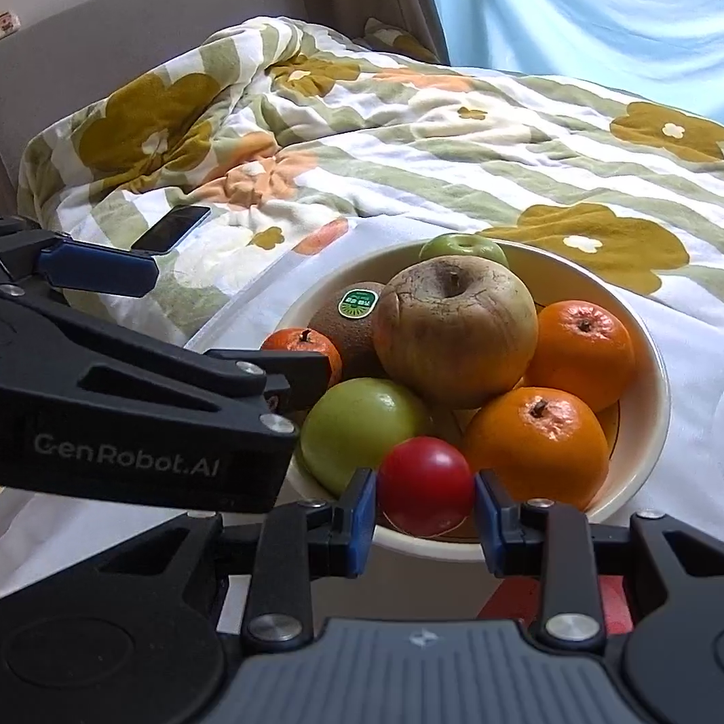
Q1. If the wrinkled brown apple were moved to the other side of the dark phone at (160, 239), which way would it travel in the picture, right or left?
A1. Left

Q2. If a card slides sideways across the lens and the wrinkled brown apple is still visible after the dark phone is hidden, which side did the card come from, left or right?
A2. Left

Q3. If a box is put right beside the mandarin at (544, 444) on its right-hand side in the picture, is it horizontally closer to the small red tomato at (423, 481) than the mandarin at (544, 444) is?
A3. No

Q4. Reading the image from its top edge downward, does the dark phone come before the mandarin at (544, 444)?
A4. Yes

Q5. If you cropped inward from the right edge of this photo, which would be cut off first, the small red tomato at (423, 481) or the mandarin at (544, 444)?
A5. The mandarin

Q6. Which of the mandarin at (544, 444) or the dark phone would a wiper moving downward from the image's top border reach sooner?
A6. The dark phone

